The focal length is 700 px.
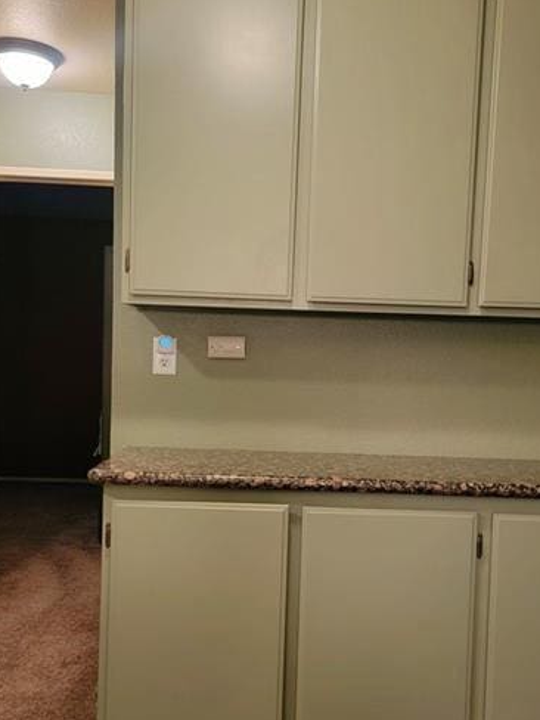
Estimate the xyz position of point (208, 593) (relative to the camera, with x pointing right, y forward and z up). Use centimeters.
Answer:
(-16, 183, -63)

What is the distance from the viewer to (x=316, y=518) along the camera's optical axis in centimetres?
184

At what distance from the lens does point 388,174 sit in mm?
2030

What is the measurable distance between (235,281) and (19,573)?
8.82 feet

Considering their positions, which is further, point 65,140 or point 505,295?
point 65,140

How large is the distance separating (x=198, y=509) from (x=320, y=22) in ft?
4.54

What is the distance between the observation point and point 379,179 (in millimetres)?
2030

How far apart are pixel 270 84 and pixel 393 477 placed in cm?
115

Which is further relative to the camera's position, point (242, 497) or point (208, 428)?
point (208, 428)

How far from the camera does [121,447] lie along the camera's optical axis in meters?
2.24

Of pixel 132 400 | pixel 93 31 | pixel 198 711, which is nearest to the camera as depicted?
pixel 198 711

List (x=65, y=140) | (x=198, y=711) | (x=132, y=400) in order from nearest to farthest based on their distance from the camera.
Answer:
(x=198, y=711) → (x=132, y=400) → (x=65, y=140)

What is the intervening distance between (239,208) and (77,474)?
17.4 feet

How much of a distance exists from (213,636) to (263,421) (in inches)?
28.8

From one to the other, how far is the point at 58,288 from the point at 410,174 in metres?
5.36

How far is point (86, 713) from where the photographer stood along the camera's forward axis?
2376 mm

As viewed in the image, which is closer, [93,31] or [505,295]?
[505,295]

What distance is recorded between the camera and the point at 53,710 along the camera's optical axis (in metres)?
2.40

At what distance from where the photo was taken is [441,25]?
203cm

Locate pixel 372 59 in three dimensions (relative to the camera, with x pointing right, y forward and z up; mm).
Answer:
(287, 2032, 834)

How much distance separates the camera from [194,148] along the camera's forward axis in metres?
2.03

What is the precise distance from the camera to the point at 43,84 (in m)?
3.43

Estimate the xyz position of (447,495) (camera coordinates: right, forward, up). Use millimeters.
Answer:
(474, 1837, -362)
